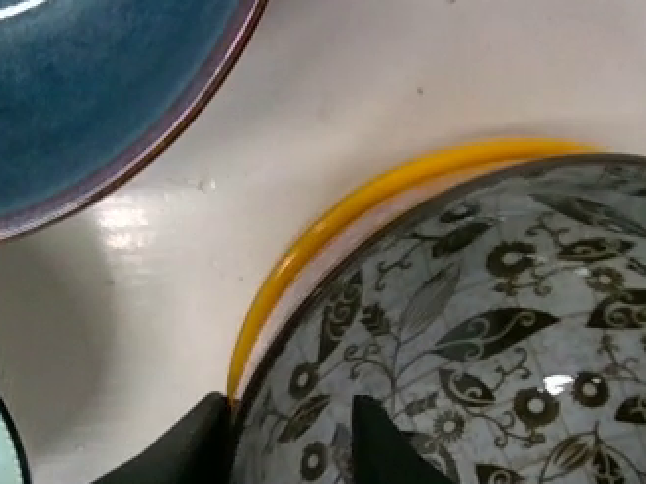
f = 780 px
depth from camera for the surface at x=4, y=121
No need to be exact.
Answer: about 154 mm
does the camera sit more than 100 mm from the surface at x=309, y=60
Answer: yes
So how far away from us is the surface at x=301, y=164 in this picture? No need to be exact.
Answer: about 197 mm
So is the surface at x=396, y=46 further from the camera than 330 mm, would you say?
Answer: no
